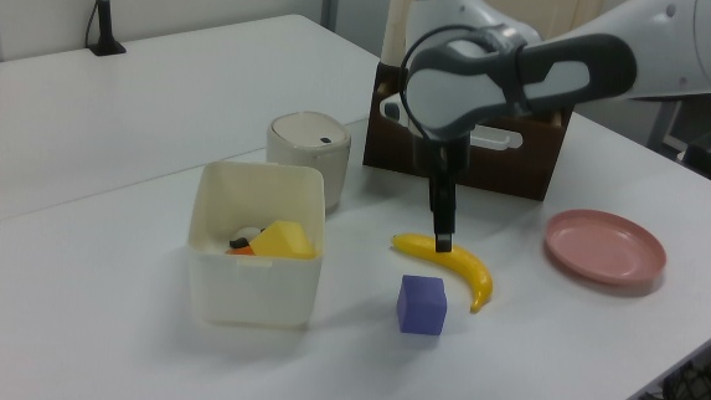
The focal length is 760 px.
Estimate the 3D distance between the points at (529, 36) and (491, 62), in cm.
12.6
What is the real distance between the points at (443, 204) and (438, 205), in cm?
0.6
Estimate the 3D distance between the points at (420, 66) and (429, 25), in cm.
9.8
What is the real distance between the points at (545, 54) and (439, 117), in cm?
13.7
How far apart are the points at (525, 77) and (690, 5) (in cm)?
15.3
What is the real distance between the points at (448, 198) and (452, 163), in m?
0.047
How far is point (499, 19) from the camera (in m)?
0.865
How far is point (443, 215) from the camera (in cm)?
97.8
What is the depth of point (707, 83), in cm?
66.5
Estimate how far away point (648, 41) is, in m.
0.665
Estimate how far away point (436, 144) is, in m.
0.969
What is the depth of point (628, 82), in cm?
68.1
